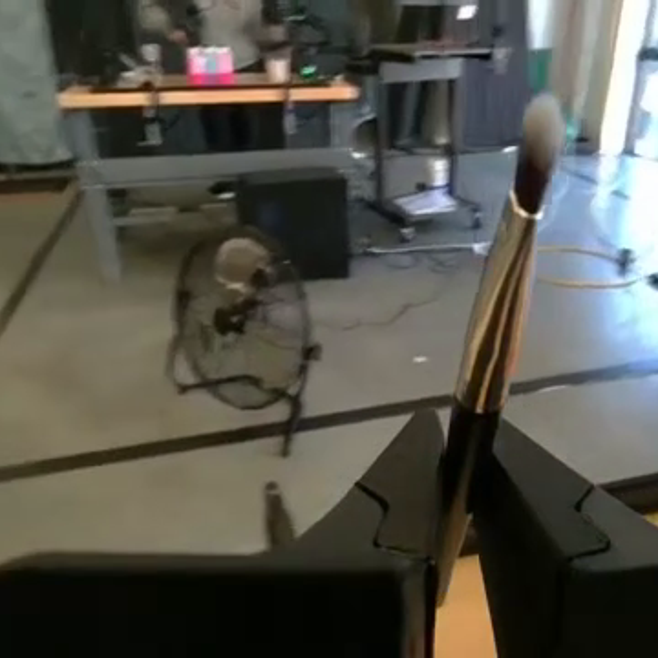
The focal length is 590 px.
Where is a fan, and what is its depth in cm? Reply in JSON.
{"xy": [247, 350], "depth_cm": 176.5}
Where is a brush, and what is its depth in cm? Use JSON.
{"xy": [507, 280], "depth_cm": 7.9}
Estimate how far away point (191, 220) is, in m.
2.906
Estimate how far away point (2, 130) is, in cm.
408.1
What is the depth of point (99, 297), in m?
2.602
